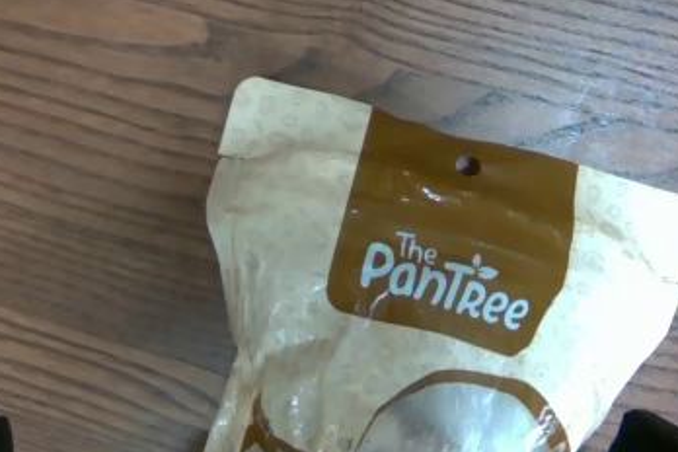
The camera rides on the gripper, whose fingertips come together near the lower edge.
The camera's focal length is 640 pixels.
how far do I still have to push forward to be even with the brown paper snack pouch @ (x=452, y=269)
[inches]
Roughly 3.5 inches.

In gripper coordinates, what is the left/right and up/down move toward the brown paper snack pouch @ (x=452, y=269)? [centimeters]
4.4 centimeters to the right; 2.3 centimeters down.

